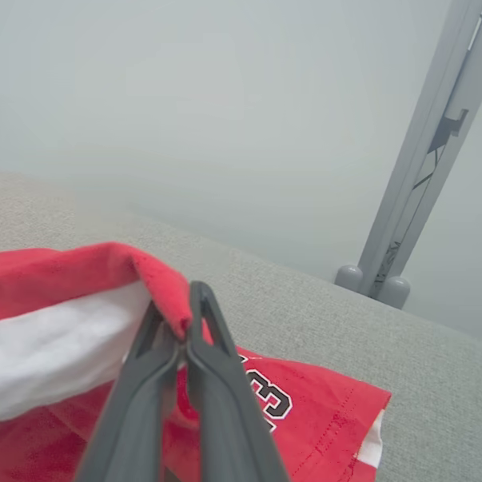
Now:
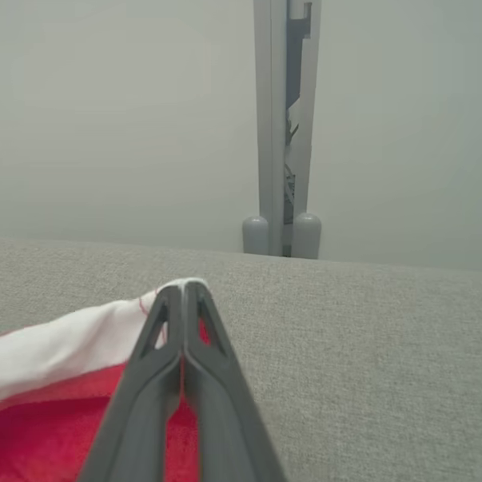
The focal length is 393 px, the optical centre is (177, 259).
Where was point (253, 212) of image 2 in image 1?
[352, 262]
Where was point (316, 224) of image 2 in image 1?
[406, 288]
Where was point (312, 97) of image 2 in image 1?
[441, 184]
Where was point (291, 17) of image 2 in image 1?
[446, 116]
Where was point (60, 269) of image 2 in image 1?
[224, 263]
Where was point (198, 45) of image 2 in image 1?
[358, 114]
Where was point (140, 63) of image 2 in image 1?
[301, 113]
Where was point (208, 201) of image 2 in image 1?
[314, 241]
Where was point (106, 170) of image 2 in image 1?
[234, 189]
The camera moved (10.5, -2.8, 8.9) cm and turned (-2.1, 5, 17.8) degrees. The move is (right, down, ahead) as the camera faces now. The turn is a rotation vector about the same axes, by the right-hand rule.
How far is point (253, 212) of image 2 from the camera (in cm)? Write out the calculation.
Match in image 1: (352, 262)
Lens distortion: small
With the camera's turn undone = (352, 262) rotated by (2.1, -5, -17.8) degrees = (304, 201)
Parallax in x = 304 − 253 = 51 px
Pixels from centre = 304 − 177 = 127 px
Depth = (focal length × move right − pixels from centre × move ahead) / parallax = (393 × 10.5 − 127 × 8.9) / 51 = (4126.5 − 1130.3) / 51 = 2996.2 / 51 = 58.7 cm
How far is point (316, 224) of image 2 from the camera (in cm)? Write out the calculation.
Match in image 1: (406, 288)
Lens distortion: small
With the camera's turn undone = (406, 288) rotated by (2.1, -5, -17.8) degrees = (359, 210)
Parallax in x = 359 − 316 = 43 px
Pixels from centre = 359 − 177 = 182 px
Depth = (focal length × move right − pixels from centre × move ahead) / parallax = (393 × 10.5 − 182 × 8.9) / 43 = (4126.5 − 1619.8) / 43 = 2506.7 / 43 = 58.3 cm
